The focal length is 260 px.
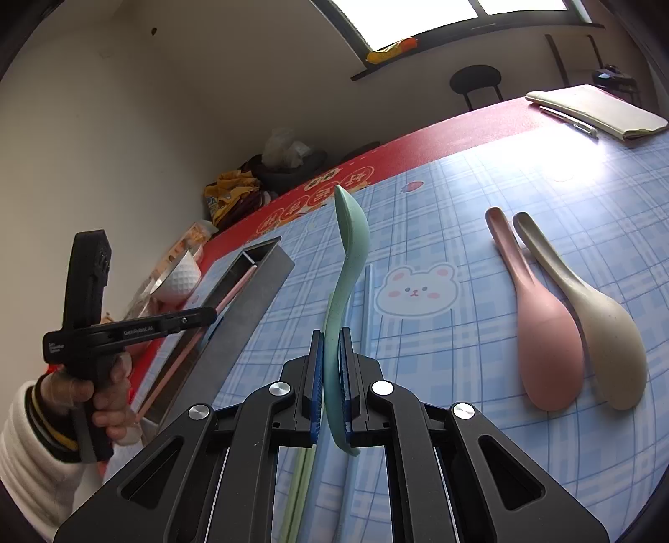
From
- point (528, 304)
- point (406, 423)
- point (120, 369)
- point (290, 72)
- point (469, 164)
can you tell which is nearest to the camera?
point (406, 423)

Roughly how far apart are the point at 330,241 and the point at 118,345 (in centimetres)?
25.3

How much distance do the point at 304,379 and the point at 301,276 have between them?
0.213 m

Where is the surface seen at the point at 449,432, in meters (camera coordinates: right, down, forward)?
(0.035, 0.046, 0.061)

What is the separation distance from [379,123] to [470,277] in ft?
3.799

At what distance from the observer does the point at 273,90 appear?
40.38 inches

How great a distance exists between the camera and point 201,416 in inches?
2.45

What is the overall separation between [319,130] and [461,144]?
1.026 m

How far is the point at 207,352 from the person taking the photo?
221mm

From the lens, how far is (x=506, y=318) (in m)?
0.123

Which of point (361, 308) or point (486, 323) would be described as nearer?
point (486, 323)

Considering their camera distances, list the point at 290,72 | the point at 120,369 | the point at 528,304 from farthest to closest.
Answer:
the point at 290,72 > the point at 120,369 > the point at 528,304

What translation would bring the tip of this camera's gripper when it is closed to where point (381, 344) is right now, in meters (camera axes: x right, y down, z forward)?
(0.033, 0.008, 0.037)

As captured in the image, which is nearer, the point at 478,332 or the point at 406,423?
the point at 406,423

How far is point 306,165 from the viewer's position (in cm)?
106.0

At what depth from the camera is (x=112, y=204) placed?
693 mm

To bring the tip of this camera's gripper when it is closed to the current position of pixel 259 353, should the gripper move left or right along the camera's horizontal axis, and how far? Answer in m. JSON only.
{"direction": "left", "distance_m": 0.069}

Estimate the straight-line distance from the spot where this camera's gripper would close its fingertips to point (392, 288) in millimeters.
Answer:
87

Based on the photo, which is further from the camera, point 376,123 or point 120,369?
point 376,123

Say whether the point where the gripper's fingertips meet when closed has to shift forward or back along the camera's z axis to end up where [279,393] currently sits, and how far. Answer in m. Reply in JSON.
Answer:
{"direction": "back", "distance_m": 0.054}

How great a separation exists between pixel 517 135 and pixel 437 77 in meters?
0.925

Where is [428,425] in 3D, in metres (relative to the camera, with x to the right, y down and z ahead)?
(0.030, 0.045, 0.066)

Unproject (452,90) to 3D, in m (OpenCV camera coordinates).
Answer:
(0.544, -0.833, 0.830)

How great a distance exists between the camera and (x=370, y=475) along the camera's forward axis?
0.344ft

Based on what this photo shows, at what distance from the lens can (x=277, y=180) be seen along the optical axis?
40.74 inches

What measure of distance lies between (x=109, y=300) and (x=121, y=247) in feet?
0.669

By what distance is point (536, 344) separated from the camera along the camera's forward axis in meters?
0.089
